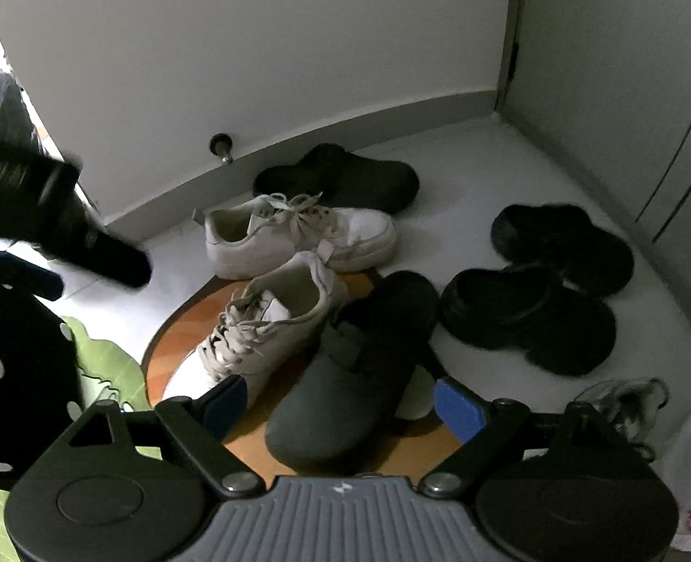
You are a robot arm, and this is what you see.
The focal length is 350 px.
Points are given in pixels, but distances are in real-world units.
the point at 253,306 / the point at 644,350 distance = 58.3 cm
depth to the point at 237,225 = 47.9 cm
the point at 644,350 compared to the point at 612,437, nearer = the point at 612,437
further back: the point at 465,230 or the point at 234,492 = the point at 465,230
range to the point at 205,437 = 7.1 cm
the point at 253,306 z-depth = 37.4 cm
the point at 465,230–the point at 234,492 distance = 56.3 cm
